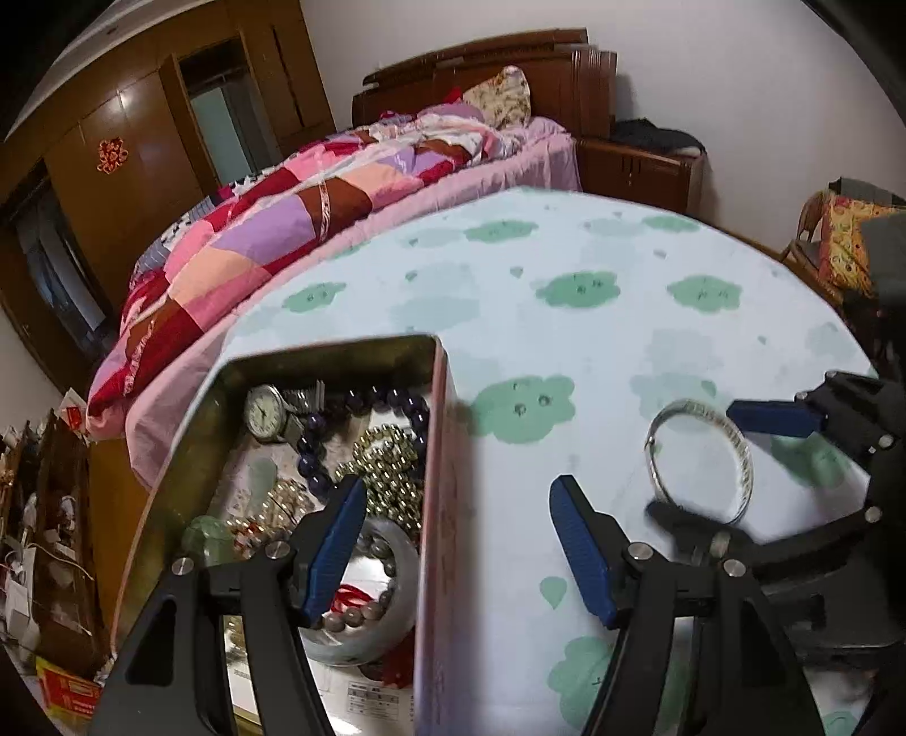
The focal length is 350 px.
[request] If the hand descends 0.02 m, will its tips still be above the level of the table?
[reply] Yep
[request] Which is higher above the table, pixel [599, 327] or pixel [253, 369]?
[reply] Of pixel [599, 327] and pixel [253, 369], pixel [253, 369] is higher.
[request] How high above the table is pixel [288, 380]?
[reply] Relative to the table, the height of pixel [288, 380] is 0.025 m.
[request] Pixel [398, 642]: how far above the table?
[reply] Pixel [398, 642] is 0.024 m above the table.
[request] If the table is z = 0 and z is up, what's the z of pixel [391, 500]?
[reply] Relative to the table, the height of pixel [391, 500] is 0.023 m.
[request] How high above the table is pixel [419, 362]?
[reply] Measured up from the table, pixel [419, 362] is at 0.026 m.
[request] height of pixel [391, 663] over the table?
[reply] Pixel [391, 663] is 0.022 m above the table.
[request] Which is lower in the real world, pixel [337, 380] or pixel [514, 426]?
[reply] The one that's lower is pixel [514, 426].
